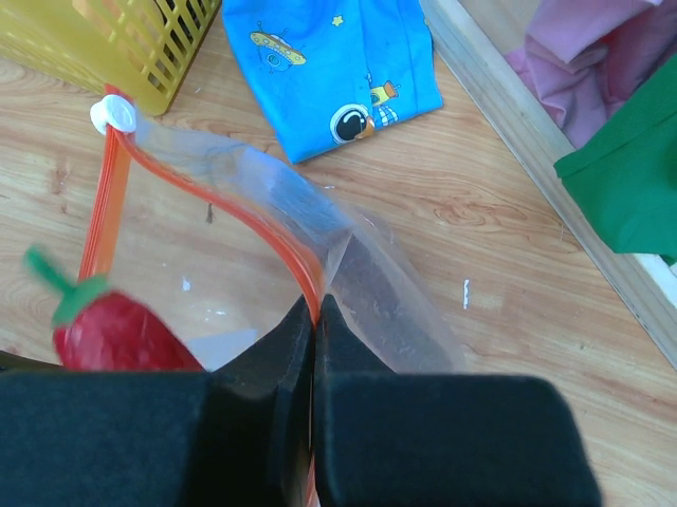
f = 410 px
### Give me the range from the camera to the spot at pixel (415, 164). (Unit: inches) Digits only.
15.1

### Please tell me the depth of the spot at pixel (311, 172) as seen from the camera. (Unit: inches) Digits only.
15.2

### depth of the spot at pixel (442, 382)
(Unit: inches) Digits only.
1.3

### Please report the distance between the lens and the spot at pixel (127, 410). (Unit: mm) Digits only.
32

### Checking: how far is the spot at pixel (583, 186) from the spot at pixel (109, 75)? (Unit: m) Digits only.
0.346

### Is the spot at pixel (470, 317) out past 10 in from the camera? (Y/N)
Y

